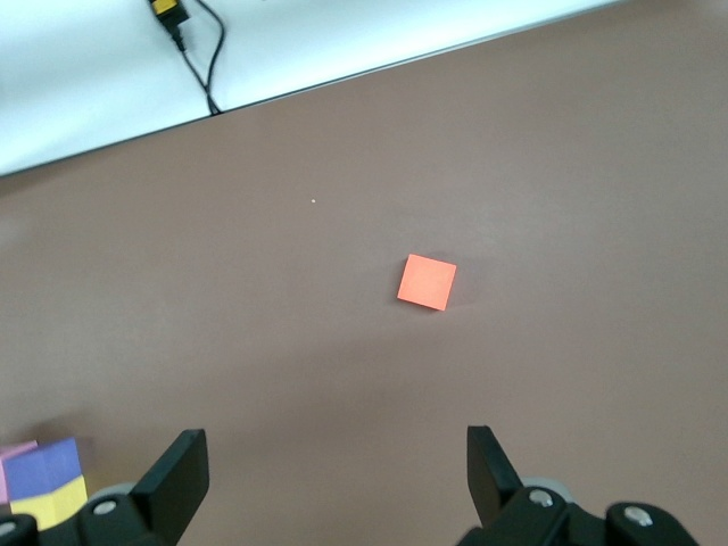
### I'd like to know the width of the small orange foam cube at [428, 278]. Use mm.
62 millimeters or so.

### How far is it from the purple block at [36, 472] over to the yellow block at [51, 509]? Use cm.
~5.4 centimeters

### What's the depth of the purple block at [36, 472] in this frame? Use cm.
I'd estimate 60.9 centimeters.

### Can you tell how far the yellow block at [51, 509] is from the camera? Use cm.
60.7 centimeters.

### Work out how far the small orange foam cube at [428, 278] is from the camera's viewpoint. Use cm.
About 56.1 centimeters from the camera.

